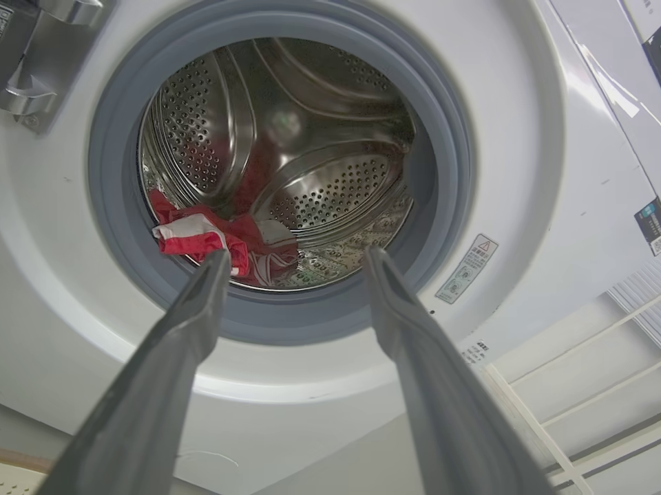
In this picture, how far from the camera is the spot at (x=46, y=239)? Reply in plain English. I'd say 0.306 m.
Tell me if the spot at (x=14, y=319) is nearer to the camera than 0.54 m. Yes.
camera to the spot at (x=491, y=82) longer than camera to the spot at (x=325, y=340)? No.
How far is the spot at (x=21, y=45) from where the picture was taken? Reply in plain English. Depth: 0.183 m.
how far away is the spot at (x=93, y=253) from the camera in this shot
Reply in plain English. It's about 0.320 m away.
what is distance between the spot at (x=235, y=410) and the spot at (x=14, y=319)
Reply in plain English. Looks like 0.272 m.
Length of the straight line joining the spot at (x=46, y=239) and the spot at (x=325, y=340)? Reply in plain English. I'd say 0.309 m.
